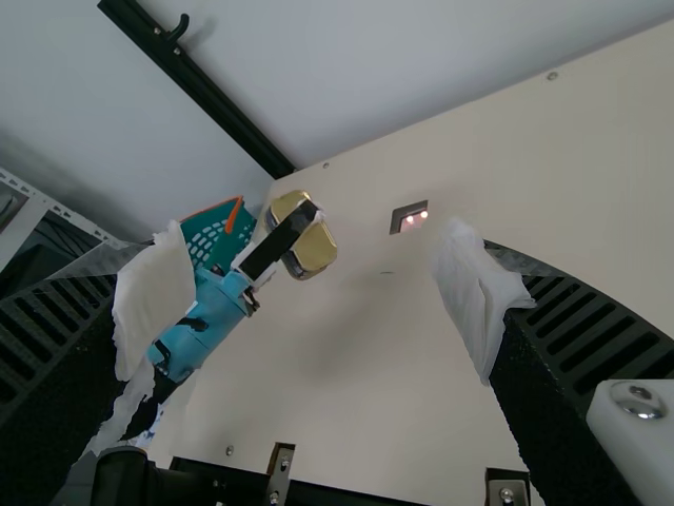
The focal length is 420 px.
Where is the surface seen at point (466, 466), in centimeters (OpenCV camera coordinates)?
(12.4, 20.7, 39.7)

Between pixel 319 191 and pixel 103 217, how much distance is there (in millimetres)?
948

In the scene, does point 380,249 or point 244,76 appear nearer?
point 380,249

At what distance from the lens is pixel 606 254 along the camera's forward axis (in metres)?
0.43

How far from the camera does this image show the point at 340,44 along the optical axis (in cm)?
71.3

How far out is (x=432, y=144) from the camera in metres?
0.70

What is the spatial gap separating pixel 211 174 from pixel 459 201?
2.357 ft

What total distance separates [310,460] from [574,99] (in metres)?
0.59

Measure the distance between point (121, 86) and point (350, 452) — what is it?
0.87m

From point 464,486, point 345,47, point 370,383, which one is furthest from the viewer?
point 345,47

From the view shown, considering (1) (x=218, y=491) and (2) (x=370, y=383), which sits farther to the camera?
(1) (x=218, y=491)

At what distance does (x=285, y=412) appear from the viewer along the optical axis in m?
0.57

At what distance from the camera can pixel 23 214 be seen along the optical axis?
112.1cm

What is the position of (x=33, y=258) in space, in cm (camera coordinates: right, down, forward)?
(-88.2, 1.9, 118.3)

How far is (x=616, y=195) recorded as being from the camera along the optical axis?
0.46 metres

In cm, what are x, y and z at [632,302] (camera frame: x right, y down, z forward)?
(28.0, 4.7, 38.9)

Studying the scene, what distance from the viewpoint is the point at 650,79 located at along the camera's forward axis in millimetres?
510

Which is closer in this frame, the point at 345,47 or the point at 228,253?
the point at 345,47

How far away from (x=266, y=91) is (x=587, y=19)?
1.822 feet

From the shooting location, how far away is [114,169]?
1.15m

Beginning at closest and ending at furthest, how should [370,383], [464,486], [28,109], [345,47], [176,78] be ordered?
[464,486] < [370,383] < [345,47] < [176,78] < [28,109]

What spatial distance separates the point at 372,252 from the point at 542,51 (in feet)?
1.37

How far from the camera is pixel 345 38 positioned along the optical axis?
702 mm
